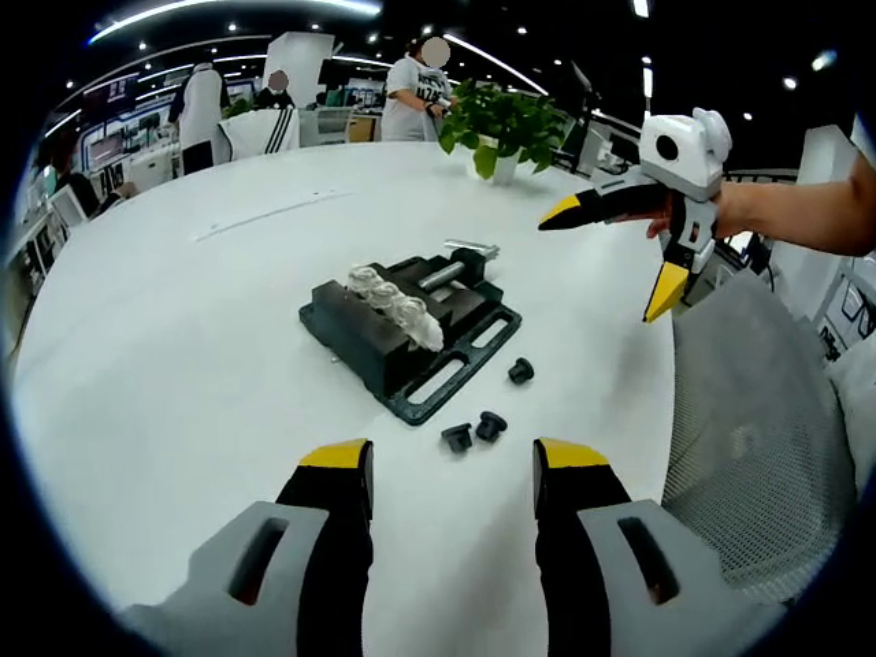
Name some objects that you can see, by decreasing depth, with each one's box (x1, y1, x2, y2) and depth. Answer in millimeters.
- gray mesh chair: [316, 107, 353, 145]; 2533 mm
- green potted plant: [439, 79, 565, 185]; 616 mm
- black bench vise: [300, 249, 521, 426]; 231 mm
- white plastic part: [348, 266, 383, 298]; 189 mm
- white plastic part: [367, 282, 400, 312]; 183 mm
- white plastic part: [389, 294, 443, 352]; 177 mm

